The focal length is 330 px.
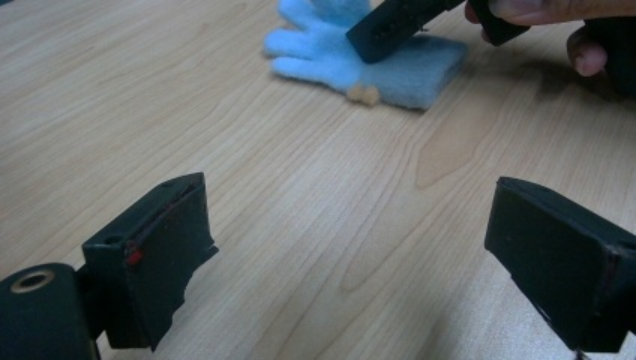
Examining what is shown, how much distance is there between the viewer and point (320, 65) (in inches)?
7.98

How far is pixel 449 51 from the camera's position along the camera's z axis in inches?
7.23

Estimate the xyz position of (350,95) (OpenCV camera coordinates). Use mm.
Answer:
(19, -49, 189)

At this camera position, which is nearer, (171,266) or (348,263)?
(171,266)

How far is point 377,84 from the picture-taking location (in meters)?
0.182

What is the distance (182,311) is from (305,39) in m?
0.177

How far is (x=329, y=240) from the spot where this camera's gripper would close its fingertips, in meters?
0.029

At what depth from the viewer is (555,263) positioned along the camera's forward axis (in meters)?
0.069

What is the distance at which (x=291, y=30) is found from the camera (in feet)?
0.750

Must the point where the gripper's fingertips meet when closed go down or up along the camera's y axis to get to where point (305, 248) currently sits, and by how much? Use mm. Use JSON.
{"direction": "down", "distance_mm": 21}

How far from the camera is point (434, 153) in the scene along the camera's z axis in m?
0.160

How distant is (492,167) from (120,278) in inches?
5.95

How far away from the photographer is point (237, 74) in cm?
22.1

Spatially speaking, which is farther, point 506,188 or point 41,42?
point 41,42

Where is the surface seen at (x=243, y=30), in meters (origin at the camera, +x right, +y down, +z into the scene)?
(-0.059, -0.119, 0.259)

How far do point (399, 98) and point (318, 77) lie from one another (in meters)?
0.052

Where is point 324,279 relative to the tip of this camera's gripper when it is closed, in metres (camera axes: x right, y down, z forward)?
(-0.007, 0.031, 0.012)

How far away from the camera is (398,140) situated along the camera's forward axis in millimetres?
168

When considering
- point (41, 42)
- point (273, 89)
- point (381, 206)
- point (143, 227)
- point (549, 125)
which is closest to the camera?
point (143, 227)

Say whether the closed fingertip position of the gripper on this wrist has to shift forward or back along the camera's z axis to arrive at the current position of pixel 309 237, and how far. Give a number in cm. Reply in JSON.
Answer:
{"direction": "forward", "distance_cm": 2.4}

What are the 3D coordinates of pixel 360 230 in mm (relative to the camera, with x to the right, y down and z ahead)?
(18, 21, 138)

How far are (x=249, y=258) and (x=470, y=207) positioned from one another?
0.096 metres

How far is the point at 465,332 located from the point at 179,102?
0.646ft

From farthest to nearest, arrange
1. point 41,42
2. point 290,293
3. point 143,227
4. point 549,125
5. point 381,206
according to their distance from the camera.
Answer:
point 41,42
point 549,125
point 381,206
point 290,293
point 143,227

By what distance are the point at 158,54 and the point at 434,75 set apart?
203 mm

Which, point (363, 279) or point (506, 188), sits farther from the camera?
point (363, 279)

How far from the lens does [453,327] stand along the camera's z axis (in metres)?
0.111
